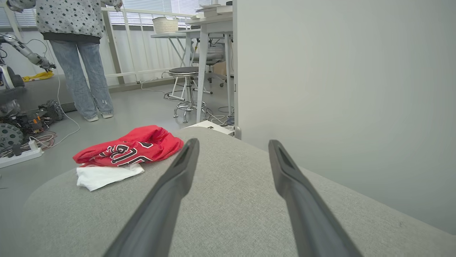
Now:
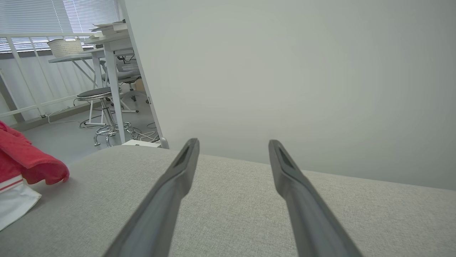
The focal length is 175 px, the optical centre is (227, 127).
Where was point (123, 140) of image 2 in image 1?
[198, 119]
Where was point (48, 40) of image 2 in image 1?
[152, 17]
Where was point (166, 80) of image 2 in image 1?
[259, 70]
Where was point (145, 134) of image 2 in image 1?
[216, 116]
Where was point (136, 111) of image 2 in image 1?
[210, 92]
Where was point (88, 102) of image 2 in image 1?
[173, 77]
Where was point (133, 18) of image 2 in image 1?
[241, 0]
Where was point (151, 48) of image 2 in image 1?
[252, 34]
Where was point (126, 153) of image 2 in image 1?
[210, 139]
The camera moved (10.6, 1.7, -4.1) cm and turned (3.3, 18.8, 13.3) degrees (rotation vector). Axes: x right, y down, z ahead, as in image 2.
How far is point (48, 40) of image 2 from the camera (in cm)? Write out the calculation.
Match in image 1: (152, 17)
Lens distortion: too large to triangulate
Depth ~ 221.1 cm
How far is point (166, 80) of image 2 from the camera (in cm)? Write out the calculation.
Match in image 1: (259, 70)
Lens distortion: small
With the camera's turn undone = (259, 70) rotated by (-3.3, -18.8, -13.3) degrees = (189, 82)
Shift in x = 189 - 166 = 23 px
Pixels from centre = 189 - 227 = -38 px
Depth = (focal length * move right - pixels from centre * move ahead) / shift = (175 * 10.6 - (-38) * (-4.1)) / 23 = (1855 - 155.8) / 23 = 1699.2 / 23 = 73.9 cm
